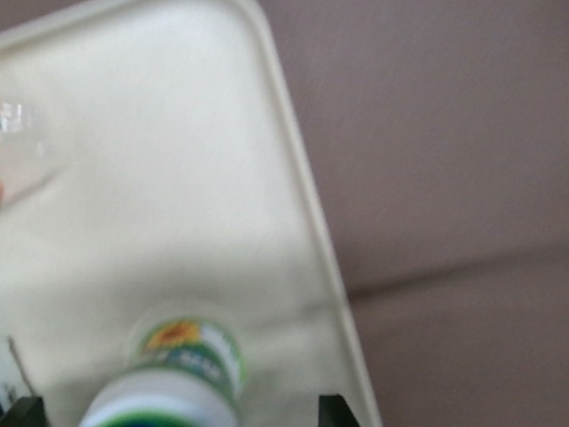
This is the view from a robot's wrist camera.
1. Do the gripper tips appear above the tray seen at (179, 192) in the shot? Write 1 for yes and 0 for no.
0
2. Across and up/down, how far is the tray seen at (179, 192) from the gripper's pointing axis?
0.007 metres left; 0.065 metres up
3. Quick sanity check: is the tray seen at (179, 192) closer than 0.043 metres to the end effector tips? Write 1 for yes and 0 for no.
0
